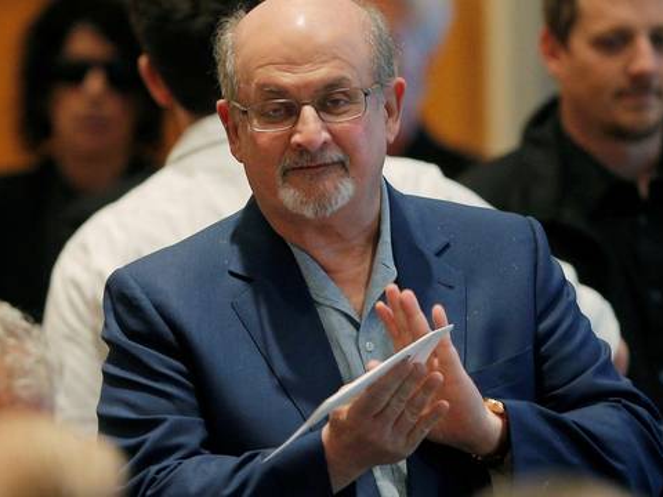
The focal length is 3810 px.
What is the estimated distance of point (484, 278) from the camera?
665cm

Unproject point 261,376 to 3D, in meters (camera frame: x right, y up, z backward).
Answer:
(-0.12, -0.21, -6.38)

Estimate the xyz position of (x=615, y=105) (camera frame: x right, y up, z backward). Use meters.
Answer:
(0.72, 0.36, -9.65)

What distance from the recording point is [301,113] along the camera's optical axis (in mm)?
6476

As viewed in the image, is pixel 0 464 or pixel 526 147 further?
pixel 526 147

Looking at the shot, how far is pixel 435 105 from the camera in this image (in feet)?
51.0

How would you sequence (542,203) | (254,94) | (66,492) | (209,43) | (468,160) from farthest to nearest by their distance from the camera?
(468,160) → (542,203) → (209,43) → (254,94) → (66,492)

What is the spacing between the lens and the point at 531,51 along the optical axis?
14798 mm

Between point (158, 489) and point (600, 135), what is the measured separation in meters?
3.75

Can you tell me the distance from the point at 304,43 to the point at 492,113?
346 inches

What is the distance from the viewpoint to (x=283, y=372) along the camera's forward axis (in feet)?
21.0

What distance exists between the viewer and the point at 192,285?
258 inches

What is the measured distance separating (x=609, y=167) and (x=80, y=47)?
240cm

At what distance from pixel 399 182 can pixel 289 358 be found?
1415 millimetres

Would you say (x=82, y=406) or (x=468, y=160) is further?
(x=468, y=160)

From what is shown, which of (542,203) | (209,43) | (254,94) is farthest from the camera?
(542,203)

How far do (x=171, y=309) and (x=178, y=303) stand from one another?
2 cm

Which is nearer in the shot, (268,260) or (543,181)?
(268,260)

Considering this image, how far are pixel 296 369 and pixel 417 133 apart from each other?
20.3 feet

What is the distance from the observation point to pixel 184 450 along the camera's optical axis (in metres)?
6.21

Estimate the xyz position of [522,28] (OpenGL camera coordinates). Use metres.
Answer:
(0.75, 0.86, -14.84)

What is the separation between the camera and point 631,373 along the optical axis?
9.02 m

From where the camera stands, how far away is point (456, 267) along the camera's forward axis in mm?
6676
